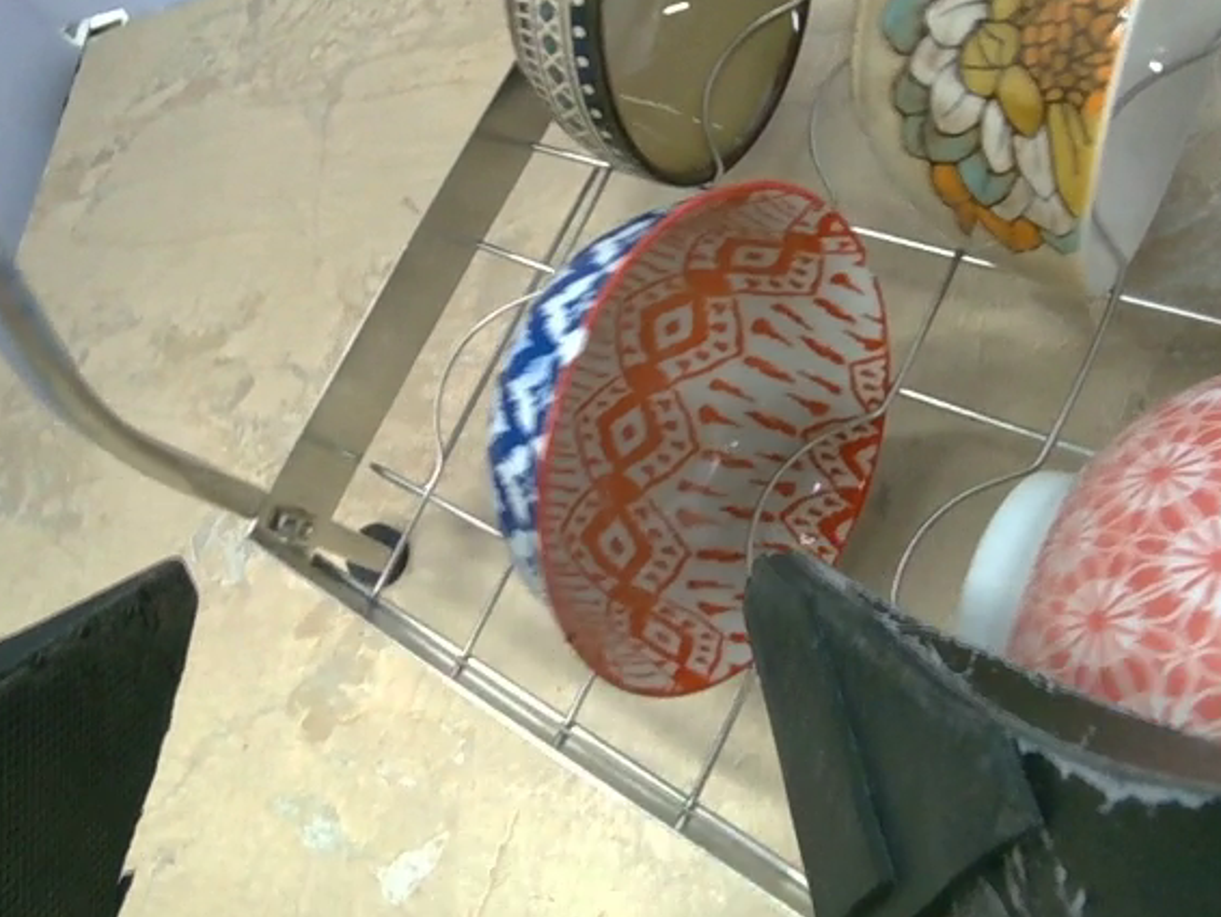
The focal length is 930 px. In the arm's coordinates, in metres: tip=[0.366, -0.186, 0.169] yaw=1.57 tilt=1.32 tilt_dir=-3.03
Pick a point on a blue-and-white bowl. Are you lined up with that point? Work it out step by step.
Blue-and-white bowl: at (549, 341)
Going straight down, the gripper lands at: (621, 652)
Offset right in the picture ≈ 0.004 m
Offset up in the picture ≈ 0.051 m
Picture right, in the arm's axes = (cos(yaw), sin(yaw)) = (cos(1.57), sin(1.57)) = (0.001, 1.000)
Picture up, in the arm's axes = (-sin(yaw), cos(yaw)) = (-1.000, 0.001)
Move = offset right · picture right + offset up · picture up = 0.004 · (0.001, 1.000) + 0.051 · (-1.000, 0.001) = (-0.051, 0.004) m
Target = tip + move = (0.366, -0.186) + (-0.051, 0.004) = (0.315, -0.182) m
Distance to move = √((-0.051)² + 0.004²) = 0.051 m
Lined up (within 0.02 m)? 0.051 ≥ 0.02, so no
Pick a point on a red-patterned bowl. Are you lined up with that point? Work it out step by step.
Red-patterned bowl: at (725, 370)
Going straight down, the gripper lands at: (621, 652)
Offset right in the picture ≈ 0.026 m
Offset up in the picture ≈ 0.069 m
Picture right, in the arm's axes = (cos(yaw), sin(yaw)) = (cos(1.57), sin(1.57)) = (0.001, 1.000)
Picture up, in the arm's axes = (-sin(yaw), cos(yaw)) = (-1.000, 0.001)
Move = offset right · picture right + offset up · picture up = 0.026 · (0.001, 1.000) + 0.069 · (-1.000, 0.001) = (-0.069, 0.026) m
Target = tip + move = (0.366, -0.186) + (-0.069, 0.026) = (0.297, -0.160) m
Distance to move = √((-0.069)² + 0.026²) = 0.074 m
Lined up (within 0.02 m)? 0.074 ≥ 0.02, so no
